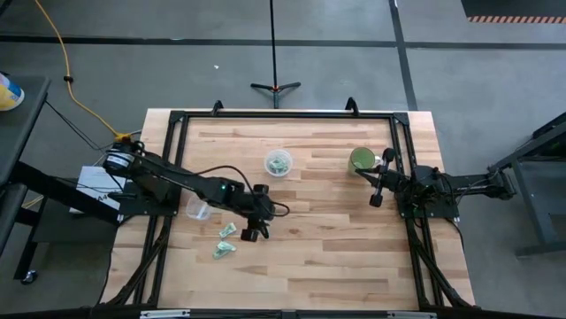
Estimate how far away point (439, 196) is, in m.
0.840
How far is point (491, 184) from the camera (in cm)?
84.8
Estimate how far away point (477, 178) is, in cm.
85.9
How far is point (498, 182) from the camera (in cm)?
84.8
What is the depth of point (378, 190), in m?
0.887
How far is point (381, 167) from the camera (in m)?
0.876
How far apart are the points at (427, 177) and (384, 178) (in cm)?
13.5
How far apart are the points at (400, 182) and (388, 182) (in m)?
0.067
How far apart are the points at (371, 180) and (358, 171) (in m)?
0.049
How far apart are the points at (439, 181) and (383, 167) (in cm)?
17.1
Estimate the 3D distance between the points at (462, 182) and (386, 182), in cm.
25.2
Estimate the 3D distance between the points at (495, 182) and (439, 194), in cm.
18.0
